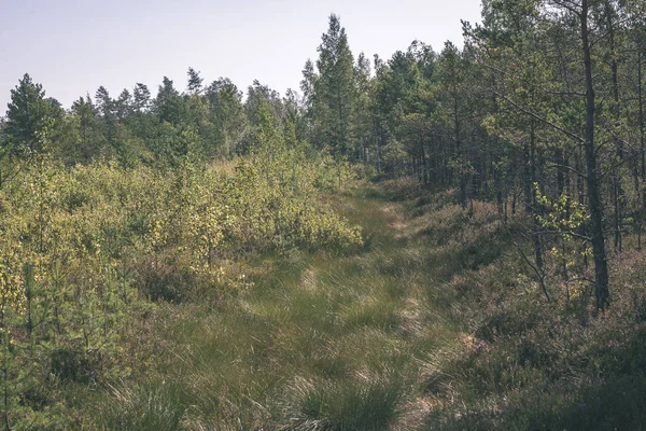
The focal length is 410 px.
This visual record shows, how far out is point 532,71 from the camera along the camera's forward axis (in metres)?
8.82

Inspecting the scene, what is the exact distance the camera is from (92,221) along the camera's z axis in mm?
11070

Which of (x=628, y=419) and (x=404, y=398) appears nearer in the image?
(x=628, y=419)

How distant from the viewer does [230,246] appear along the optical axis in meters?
11.1

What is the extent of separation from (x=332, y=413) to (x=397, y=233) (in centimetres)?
1191

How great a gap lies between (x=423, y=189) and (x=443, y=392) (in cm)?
2677

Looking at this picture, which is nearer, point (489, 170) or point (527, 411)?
point (527, 411)

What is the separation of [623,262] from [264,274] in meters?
7.36

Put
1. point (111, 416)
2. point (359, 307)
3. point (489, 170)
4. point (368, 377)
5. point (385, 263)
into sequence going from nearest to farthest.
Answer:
point (111, 416)
point (368, 377)
point (359, 307)
point (385, 263)
point (489, 170)

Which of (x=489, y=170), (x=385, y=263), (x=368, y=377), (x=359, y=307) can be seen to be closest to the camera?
(x=368, y=377)

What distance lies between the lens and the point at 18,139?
3528 centimetres

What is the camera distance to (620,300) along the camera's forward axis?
5.86m

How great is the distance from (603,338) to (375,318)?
3202 millimetres

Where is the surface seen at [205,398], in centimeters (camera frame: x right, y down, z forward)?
(-131, 203, 453)

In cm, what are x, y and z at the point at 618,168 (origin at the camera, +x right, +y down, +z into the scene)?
(758, -120, 1046)

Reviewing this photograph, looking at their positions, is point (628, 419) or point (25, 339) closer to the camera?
point (628, 419)

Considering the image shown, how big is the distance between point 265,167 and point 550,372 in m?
11.6

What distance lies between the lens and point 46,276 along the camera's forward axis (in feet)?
21.1

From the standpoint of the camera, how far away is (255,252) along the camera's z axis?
35.7 feet

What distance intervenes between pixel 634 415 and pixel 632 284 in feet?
12.4

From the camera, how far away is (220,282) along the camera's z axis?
8180mm

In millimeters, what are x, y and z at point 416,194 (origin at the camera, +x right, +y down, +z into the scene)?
(6494, -1464, 28438)

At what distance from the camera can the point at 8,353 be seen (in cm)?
337
